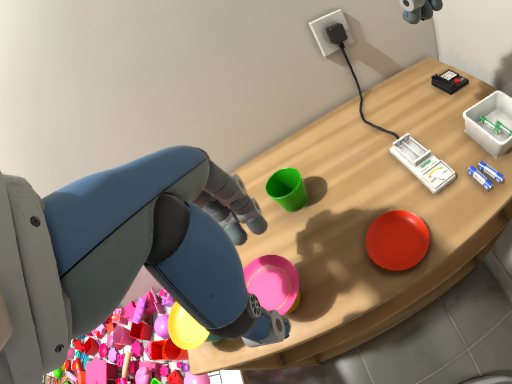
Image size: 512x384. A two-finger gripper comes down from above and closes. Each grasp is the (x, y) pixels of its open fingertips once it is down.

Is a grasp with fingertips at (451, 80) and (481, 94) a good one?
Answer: No

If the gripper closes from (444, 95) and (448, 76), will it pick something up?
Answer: No

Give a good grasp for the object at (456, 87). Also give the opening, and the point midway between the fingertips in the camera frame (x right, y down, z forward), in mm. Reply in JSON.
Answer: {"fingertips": [[429, 82], [455, 95]], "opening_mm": 80, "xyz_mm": [411, -228, 391]}

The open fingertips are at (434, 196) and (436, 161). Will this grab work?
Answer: No

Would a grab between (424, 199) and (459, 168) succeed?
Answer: No

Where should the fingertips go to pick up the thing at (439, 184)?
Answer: [[405, 174], [435, 152]]

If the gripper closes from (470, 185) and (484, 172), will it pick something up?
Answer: No

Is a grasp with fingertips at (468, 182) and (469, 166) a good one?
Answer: Yes

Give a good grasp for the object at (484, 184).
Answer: [[464, 167], [494, 193]]

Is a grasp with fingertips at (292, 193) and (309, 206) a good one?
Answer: Yes

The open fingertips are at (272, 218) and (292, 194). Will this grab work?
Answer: Yes

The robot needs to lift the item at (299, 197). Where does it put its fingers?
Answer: [[278, 213], [313, 190]]

